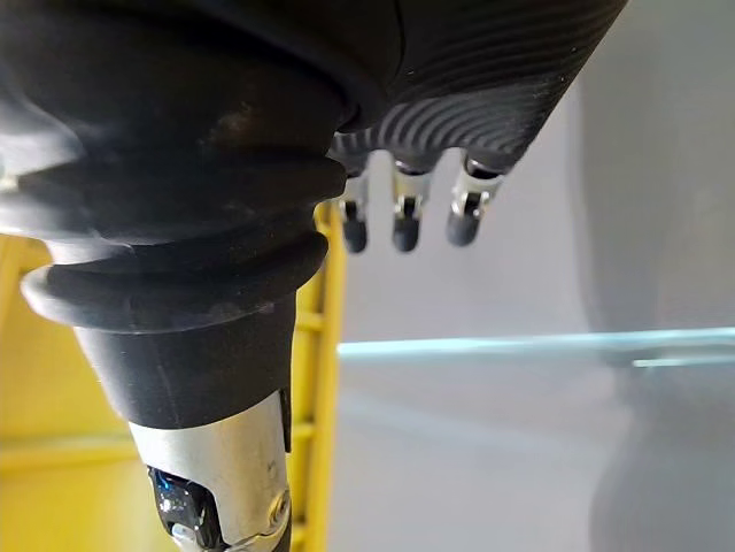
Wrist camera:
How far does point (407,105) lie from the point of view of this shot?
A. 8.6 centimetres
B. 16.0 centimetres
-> A.
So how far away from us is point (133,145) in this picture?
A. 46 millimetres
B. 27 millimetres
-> A.
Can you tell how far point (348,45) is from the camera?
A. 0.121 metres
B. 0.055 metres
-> B.
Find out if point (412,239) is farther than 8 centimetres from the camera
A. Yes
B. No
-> A.
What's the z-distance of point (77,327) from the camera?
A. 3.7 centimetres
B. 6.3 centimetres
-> B.
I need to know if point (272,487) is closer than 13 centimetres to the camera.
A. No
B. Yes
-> B.
